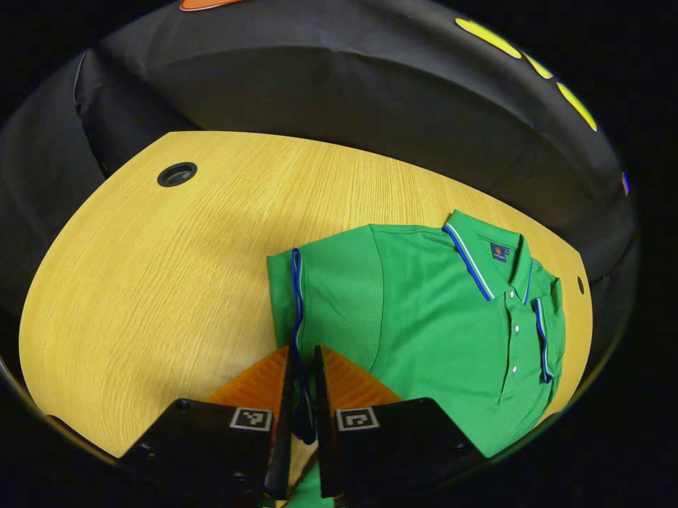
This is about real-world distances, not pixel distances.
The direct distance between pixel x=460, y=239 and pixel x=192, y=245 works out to 10.5 inches.
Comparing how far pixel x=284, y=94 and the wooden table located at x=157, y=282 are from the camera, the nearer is the wooden table located at x=157, y=282.
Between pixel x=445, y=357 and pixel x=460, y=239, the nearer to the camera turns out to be pixel x=445, y=357.
